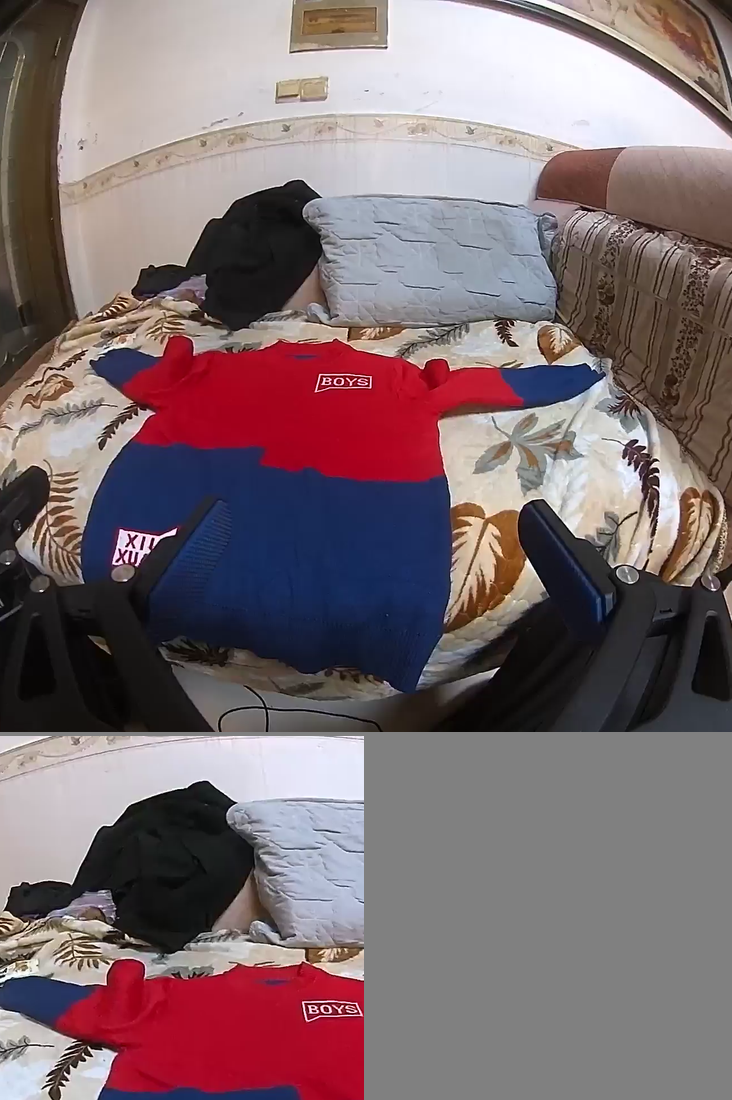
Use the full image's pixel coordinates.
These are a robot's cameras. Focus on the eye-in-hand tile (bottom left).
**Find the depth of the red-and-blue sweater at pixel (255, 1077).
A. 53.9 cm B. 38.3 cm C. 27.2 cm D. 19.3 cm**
B

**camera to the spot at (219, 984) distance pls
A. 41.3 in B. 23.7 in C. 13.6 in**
B

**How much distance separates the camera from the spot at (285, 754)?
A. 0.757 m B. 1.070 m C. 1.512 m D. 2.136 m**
B

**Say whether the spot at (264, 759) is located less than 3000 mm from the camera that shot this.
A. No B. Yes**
B

